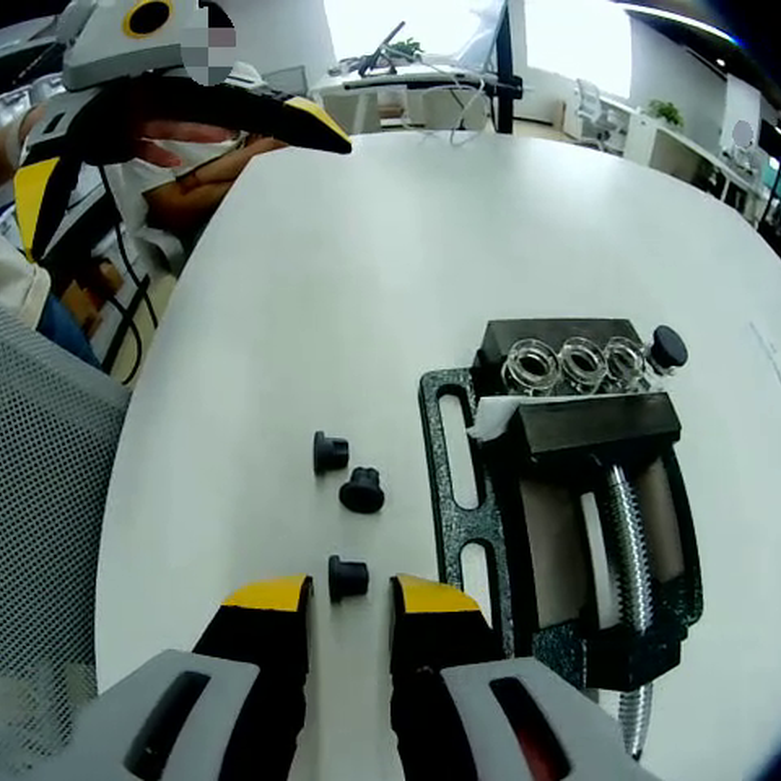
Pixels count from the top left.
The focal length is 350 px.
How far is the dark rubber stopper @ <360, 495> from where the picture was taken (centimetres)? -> Around 13.3 centimetres
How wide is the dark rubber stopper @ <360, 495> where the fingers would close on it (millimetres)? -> Around 16 millimetres
